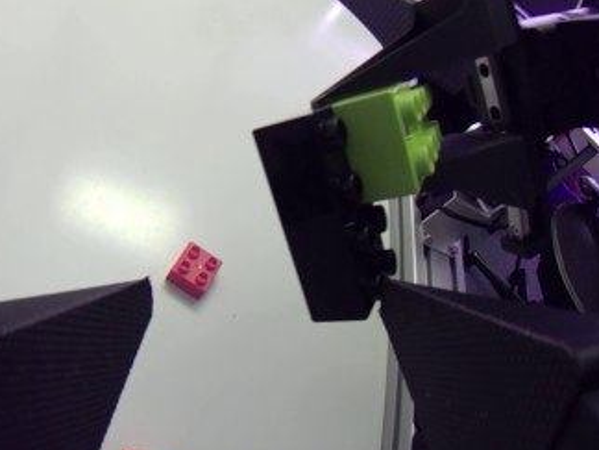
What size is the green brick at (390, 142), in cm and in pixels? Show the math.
Physical span ~ 3.1 cm
Endpoints: (375, 90), (407, 195)
Span in the image = sqrt((407 - 375)**2 + (195 - 90)**2) = 110 px
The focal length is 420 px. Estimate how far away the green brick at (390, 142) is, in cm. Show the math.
Distance = focal length * physical span / span in the image = 420 * 3.1 / 110 = 11.8 cm
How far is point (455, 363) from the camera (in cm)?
7.1
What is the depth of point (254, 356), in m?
0.311
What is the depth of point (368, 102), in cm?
11.3
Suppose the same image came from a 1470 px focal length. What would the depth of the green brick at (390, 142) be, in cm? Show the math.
Distance = focal length * physical span / span in the image = 1470 * 3.1 / 110 = 41.4 cm
